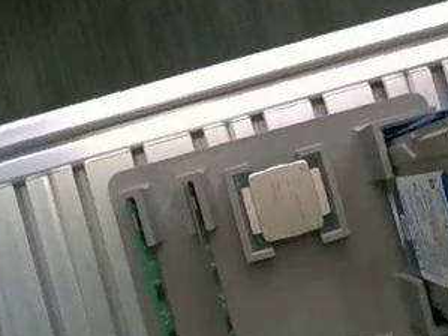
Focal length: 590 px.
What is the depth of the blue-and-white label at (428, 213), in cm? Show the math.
Real size ≈ 5.9 cm
Edges: (419, 174), (447, 286)
Size in pixels = √((447 - 419)² + (286 - 174)²) = 115 px
Distance from the camera = focal length · real size / size in pixels = 590 · 5.9 / 115 = 30.3 cm
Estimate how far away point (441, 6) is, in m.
0.382
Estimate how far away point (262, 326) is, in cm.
36.8
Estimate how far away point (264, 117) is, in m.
0.382
